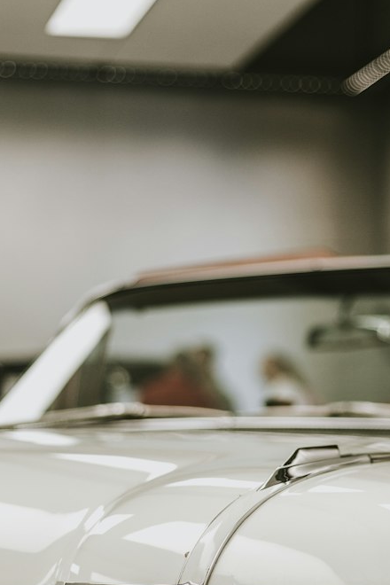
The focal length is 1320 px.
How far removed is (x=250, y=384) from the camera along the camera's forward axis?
359 cm

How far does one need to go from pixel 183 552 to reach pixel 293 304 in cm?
159

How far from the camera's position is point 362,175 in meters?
13.4

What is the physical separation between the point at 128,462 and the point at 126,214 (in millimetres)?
10886

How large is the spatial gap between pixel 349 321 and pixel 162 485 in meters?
1.36

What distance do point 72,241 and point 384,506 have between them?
1116cm

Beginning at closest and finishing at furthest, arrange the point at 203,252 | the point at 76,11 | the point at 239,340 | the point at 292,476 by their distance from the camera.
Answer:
the point at 292,476 → the point at 239,340 → the point at 76,11 → the point at 203,252

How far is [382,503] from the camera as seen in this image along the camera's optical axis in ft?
5.04

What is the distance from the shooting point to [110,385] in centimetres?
311

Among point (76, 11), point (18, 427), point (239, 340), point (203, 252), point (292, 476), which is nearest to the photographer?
point (292, 476)

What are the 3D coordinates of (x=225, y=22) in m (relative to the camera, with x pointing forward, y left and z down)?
(11.17, -0.26, -2.23)

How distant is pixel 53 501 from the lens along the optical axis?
5.44ft

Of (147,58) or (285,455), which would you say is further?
(147,58)

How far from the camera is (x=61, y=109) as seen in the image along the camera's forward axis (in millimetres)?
12662

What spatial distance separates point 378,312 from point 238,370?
3.48ft

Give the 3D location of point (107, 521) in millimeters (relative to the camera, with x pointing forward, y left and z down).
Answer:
(1568, 104, 273)

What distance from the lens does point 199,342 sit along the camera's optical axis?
3.55 m

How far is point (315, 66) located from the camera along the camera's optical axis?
42.0 ft

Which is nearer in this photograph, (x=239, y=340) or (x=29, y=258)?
(x=239, y=340)

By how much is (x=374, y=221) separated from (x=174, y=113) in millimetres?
2296

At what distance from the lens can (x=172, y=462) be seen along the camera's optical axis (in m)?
1.87

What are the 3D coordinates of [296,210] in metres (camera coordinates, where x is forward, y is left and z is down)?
(13.19, -1.01, -0.81)

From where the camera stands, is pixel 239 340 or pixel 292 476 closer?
pixel 292 476
